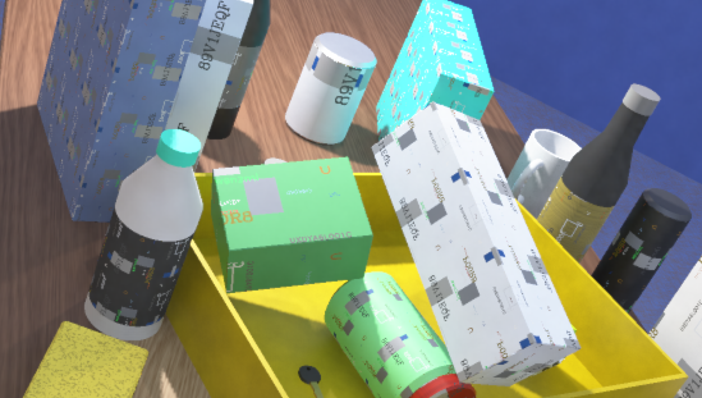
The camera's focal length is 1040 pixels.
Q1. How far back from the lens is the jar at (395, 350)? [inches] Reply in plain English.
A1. Maybe 32.4 inches.

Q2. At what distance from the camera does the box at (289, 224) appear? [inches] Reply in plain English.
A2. It's roughly 32.6 inches from the lens.

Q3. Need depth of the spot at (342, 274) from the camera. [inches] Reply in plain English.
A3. That's 33.9 inches.

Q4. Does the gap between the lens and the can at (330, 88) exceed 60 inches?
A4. no

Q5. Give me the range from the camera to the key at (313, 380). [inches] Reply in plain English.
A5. That's 33.3 inches.

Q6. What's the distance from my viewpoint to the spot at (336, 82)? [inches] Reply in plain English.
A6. Around 45.0 inches.

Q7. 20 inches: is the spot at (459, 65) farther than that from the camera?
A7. yes

